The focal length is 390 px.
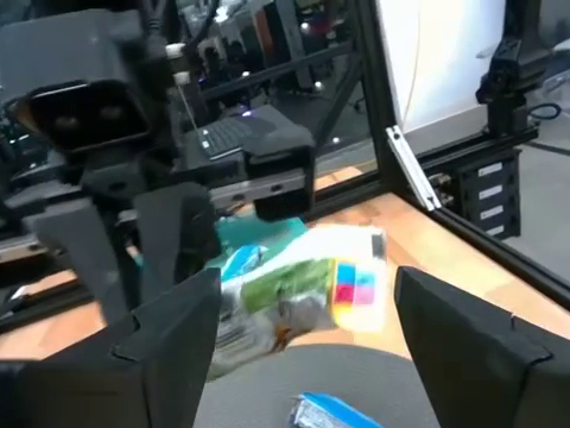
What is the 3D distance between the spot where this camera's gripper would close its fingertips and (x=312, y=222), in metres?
0.56

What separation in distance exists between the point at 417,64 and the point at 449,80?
0.27 m

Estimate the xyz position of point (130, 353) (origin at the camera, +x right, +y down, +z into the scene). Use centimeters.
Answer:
(-2.4, 2.2, 5.9)

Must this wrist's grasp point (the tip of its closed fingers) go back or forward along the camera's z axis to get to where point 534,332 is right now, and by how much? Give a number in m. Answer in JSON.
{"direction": "back", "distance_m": 0.042}

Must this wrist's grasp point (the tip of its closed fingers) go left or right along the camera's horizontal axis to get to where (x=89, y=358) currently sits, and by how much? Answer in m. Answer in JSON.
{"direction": "left", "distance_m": 0.037}

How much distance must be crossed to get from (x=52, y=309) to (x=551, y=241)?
1.81m

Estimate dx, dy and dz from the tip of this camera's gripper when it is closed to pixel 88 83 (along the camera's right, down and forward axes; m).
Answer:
(-0.080, -0.068, 0.030)

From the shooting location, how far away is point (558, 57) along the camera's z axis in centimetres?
244.4

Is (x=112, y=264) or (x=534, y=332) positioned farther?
(x=112, y=264)

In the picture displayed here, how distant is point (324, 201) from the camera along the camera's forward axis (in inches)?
26.96

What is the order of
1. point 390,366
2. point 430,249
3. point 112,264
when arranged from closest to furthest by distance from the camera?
point 112,264 → point 390,366 → point 430,249

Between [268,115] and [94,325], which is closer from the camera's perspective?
[94,325]

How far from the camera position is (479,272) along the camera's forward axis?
43.3cm

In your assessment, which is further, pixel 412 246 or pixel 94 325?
pixel 94 325

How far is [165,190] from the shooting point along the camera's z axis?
0.17m

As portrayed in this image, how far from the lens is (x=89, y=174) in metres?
0.17

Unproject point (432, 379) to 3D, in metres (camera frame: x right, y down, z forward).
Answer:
(0.033, 0.037, 0.087)

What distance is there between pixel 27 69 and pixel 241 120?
1089 mm

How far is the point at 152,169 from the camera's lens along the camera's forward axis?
0.18 metres

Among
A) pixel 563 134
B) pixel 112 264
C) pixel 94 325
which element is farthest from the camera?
pixel 563 134

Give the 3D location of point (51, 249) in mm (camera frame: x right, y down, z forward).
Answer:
(-103, 15, 167)

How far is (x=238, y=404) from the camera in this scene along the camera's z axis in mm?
365

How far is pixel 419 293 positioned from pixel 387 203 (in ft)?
1.88

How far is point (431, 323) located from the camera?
8.6cm

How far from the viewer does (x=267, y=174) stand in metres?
0.19

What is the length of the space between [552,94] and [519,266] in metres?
2.94

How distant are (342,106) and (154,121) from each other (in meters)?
0.48
